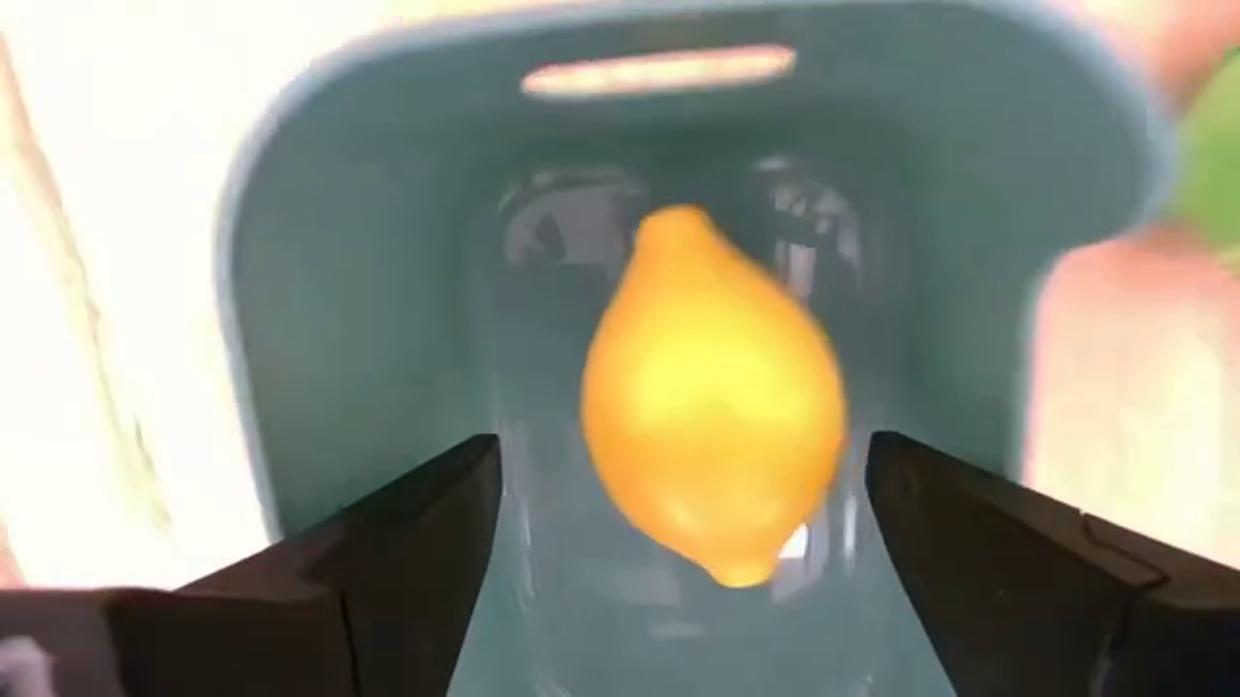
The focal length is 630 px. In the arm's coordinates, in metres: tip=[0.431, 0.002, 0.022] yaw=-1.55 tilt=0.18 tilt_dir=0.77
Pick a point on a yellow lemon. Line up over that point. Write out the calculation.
Yellow lemon: pixel (712, 390)
Spot straight below the gripper: (683, 456)
Error right in the picture ≈ 0.004 m
Error up in the picture ≈ 0.017 m
Picture right, in the arm's axes = (cos(yaw), sin(yaw)) = (cos(-1.55), sin(-1.55)) = (0.021, -1.000)
Picture up, in the arm's axes = (-sin(yaw), cos(yaw)) = (1.000, 0.021)
Move = error right · picture right + error up · picture up = 0.004 · (0.021, -1.000) + 0.017 · (1.000, 0.021) = (0.017, -0.004) m
Target = tip + move = (0.431, 0.002) + (0.017, -0.004) = (0.448, -0.002) m
Length of the move = √(0.017² + (-0.004)²) = 0.017 m
Lined up already (within 0.02 m)? 0.017 < 0.02, so yes
